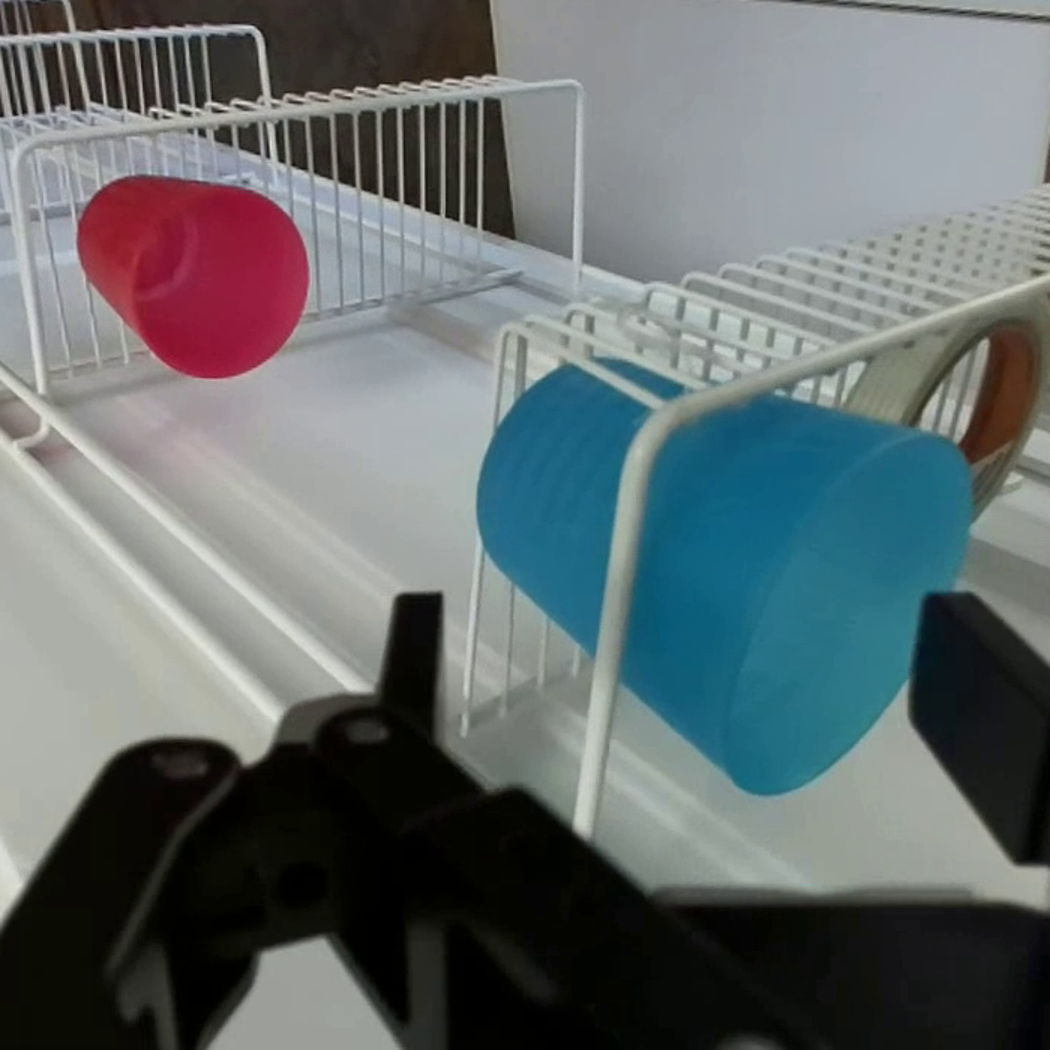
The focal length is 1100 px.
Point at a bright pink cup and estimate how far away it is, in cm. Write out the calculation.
Position in the image: (192, 254)
Edges: (125, 179), (278, 348)
Apparent span = sqrt((278 - 125)^2 + (348 - 179)^2) = 228 px
Physical span: about 9.4 cm
Distance from the camera = focal length * physical span / apparent span = 1100 * 9.4 / 228 = 45.4 cm
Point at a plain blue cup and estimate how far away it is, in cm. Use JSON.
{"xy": [806, 524], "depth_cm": 19.8}
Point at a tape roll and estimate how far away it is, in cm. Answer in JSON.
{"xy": [891, 393], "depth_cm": 32.2}
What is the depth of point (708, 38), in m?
1.217
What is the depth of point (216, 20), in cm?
125.7
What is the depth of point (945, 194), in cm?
105.6
